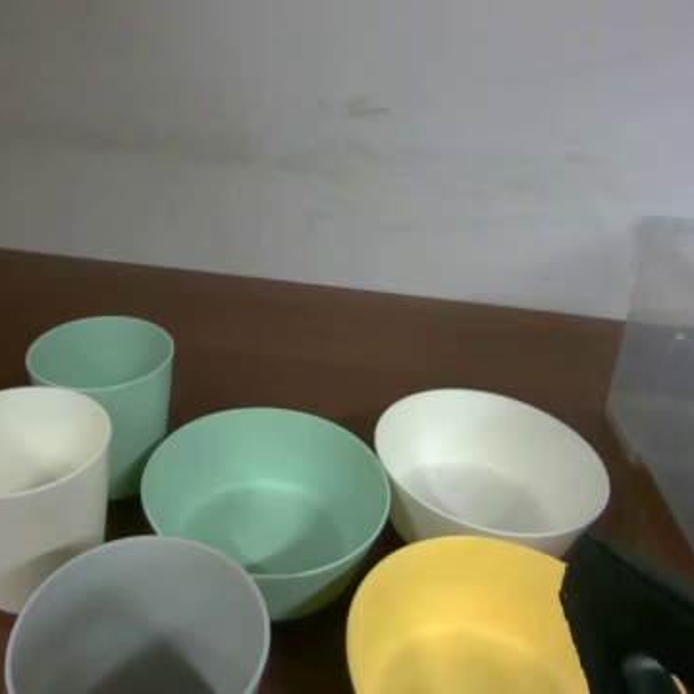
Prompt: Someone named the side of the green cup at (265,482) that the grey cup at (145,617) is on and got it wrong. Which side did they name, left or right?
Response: right

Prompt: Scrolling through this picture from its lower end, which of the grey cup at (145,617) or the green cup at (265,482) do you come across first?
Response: the grey cup

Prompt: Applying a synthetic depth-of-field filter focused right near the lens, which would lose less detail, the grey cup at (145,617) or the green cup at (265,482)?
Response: the grey cup

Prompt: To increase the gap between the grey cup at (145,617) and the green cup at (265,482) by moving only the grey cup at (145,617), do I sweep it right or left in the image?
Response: left

